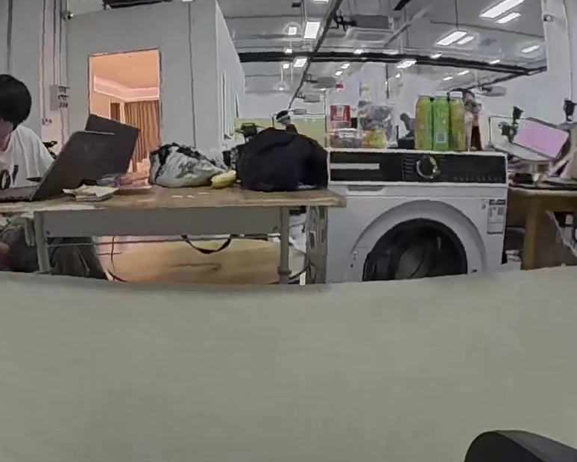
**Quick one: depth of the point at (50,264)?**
48.1 inches

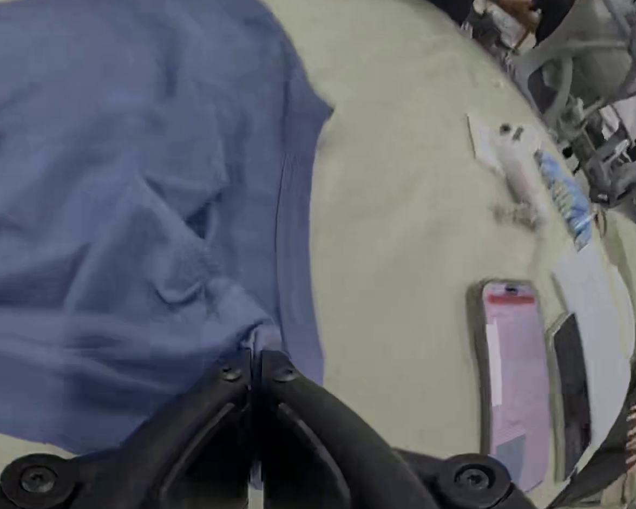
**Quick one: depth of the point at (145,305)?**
4.4 inches

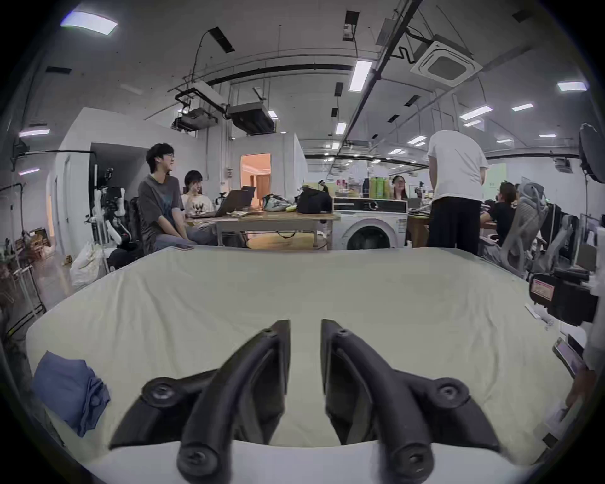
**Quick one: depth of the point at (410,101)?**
192.5 inches

